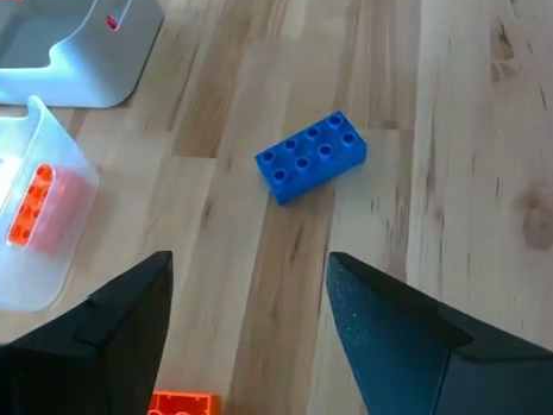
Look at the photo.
Tell me: does a rightward step of the gripper take it toward the white bin near (30, 46)? Return a boolean.

False

how far and which way, in camera directions (left/right, up/down, forward/back), is the blue block near (326, 149) from the white bin near (30, 46)? [millimeters]

265 mm to the right; 130 mm down; 159 mm back

